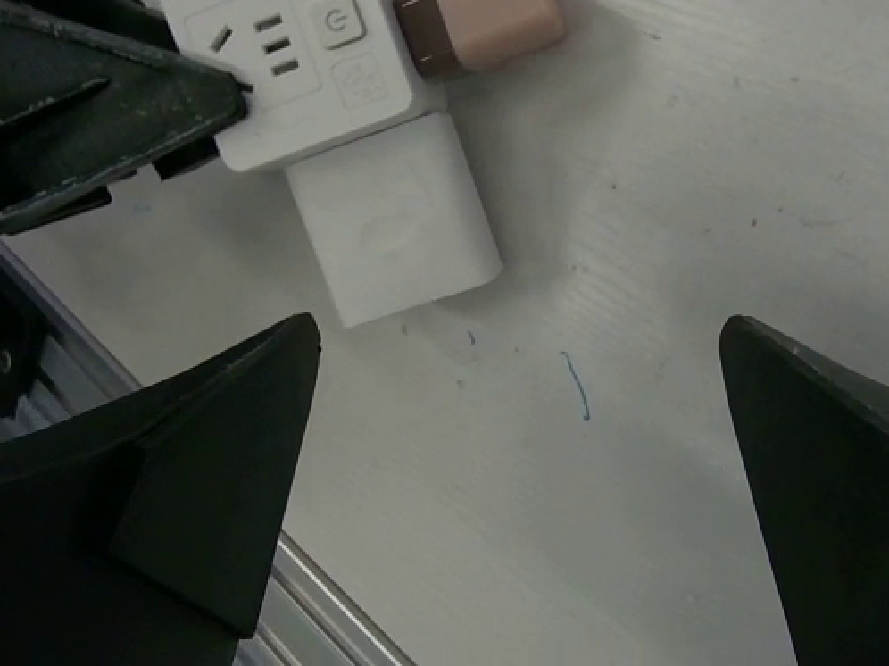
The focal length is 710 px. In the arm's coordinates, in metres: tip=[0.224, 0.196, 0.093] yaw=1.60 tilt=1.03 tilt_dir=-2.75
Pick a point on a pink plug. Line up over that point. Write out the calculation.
Pink plug: pixel (484, 9)
Going straight down, the gripper lands at: (659, 318)
Gap right in the image ≈ -0.038 m
Gap up in the image ≈ 0.092 m
Image right, in the arm's axes = (cos(yaw), sin(yaw)) = (cos(1.60), sin(1.60)) = (-0.029, 1.000)
Image up, in the arm's axes = (-sin(yaw), cos(yaw)) = (-1.000, -0.029)
Move = gap right * image right + gap up * image up = -0.038 * (-0.029, 1.000) + 0.092 * (-1.000, -0.029) = (-0.091, -0.041) m
Target = tip + move = (0.224, 0.196) + (-0.091, -0.041) = (0.133, 0.155) m
Distance to move = sqrt((-0.091)^2 + (-0.041)^2) = 0.100 m
Lined up to begin with (within 0.02 m)? 0.100 >= 0.02, so no
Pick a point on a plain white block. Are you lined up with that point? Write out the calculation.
Plain white block: pixel (395, 220)
Going straight down, the gripper lands at: (659, 318)
Gap right in the image ≈ -0.069 m
Gap up in the image ≈ 0.030 m
Image right, in the arm's axes = (cos(yaw), sin(yaw)) = (cos(1.60), sin(1.60)) = (-0.029, 1.000)
Image up, in the arm's axes = (-sin(yaw), cos(yaw)) = (-1.000, -0.029)
Move = gap right * image right + gap up * image up = -0.069 * (-0.029, 1.000) + 0.030 * (-1.000, -0.029) = (-0.028, -0.070) m
Target = tip + move = (0.224, 0.196) + (-0.028, -0.070) = (0.196, 0.126) m
Distance to move = sqrt((-0.028)^2 + (-0.070)^2) = 0.075 m
Lined up (within 0.02 m)? 0.075 >= 0.02, so no
